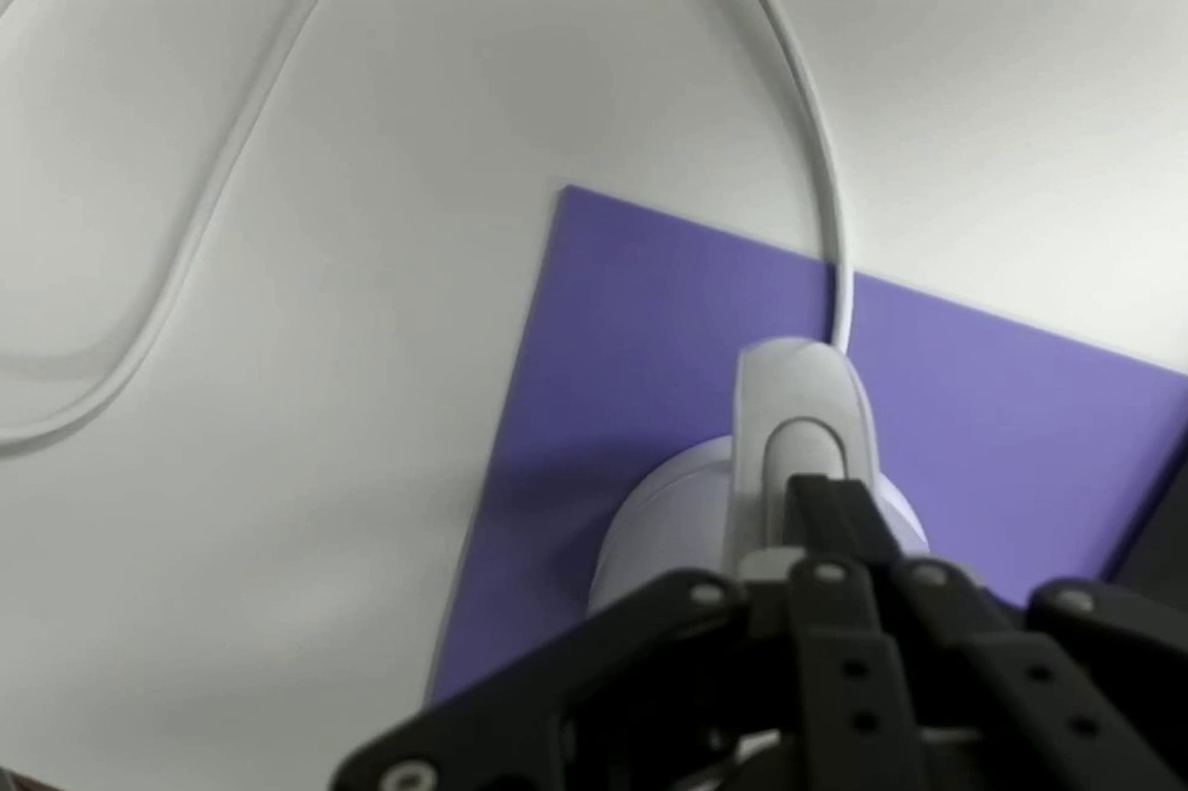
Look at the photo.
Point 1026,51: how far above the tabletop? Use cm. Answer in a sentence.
Its height is 0.0 centimetres.

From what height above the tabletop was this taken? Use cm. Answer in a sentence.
It's 34.1 centimetres up.

